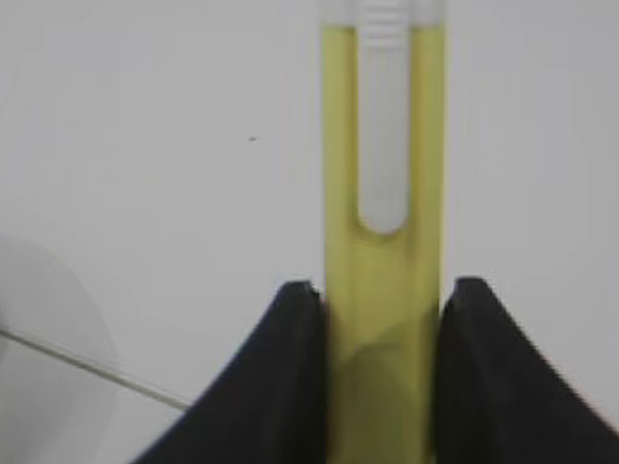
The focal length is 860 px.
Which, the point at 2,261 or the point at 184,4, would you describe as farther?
the point at 184,4

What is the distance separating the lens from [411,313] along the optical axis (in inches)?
4.23

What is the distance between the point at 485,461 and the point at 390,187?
32 mm

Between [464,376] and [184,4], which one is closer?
[464,376]

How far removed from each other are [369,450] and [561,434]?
0.036 meters

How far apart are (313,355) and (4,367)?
25.0cm

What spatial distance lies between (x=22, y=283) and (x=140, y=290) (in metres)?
0.046

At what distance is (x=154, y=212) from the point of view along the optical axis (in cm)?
40.2

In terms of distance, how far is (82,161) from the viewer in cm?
43.5

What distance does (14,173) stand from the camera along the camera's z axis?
424 mm

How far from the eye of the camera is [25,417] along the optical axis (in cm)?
30.6

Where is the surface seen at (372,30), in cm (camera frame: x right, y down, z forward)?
(0.7, -2.2, 9.5)

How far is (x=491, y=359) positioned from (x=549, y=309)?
0.279 metres

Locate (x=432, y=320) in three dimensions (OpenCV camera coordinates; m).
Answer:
(0.015, 0.011, 0.110)

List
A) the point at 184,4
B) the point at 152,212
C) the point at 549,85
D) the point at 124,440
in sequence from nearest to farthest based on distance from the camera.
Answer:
the point at 124,440 < the point at 152,212 < the point at 549,85 < the point at 184,4

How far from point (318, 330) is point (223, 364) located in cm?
22.8

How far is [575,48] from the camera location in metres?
0.592

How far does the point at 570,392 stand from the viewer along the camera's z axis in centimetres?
8.9

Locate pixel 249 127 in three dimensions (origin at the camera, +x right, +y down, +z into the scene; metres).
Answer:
(-0.033, -0.056, 0.470)

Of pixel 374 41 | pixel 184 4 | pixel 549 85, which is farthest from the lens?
pixel 184 4

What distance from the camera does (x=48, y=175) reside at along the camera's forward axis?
1.390 feet

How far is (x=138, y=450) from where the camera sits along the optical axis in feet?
0.973

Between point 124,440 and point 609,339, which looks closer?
point 124,440
